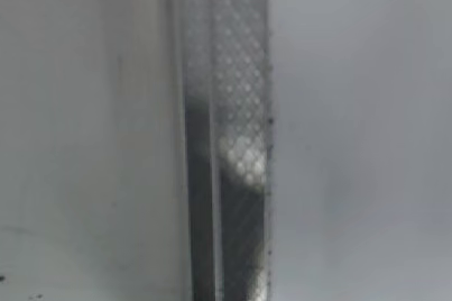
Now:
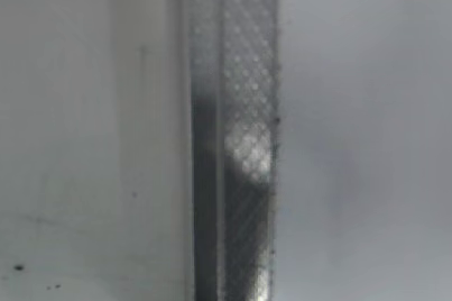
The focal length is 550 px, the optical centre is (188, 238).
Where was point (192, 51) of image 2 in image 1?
[180, 52]
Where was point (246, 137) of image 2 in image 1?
[240, 138]
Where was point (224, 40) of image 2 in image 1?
[214, 41]
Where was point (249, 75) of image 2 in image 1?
[241, 77]
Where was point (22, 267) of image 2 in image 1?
[6, 277]
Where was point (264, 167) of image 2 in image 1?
[258, 168]
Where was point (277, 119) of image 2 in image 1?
[270, 120]
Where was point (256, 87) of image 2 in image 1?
[248, 88]
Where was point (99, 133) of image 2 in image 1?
[84, 137]
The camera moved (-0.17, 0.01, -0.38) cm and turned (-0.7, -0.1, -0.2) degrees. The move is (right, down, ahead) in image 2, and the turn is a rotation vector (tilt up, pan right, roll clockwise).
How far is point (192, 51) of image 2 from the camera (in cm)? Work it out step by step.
In image 1: (180, 52)
Lens distortion: small
Without the rotation = (180, 52) rotated by (0.7, 0.1, 0.2) degrees = (182, 44)
Parallax in x = 182 - 192 = -10 px
Pixels from centre = 182 - 188 = -6 px
Depth = (focal length × move right - pixels from centre × move ahead) / parallax = (550 × (-0.17) - (-6) × (-0.38)) / (-10) = (-93.5 - 2.28) / (-10) = -95.78 / (-10) = 9.6 cm
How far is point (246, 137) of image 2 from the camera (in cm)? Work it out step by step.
In image 1: (240, 138)
Lens distortion: small
Without the rotation = (240, 138) rotated by (0.7, 0.1, 0.2) degrees = (241, 131)
Parallax in y = 131 - 137 = -6 px, too small to triangulate
Depth ≈ 10.2 cm
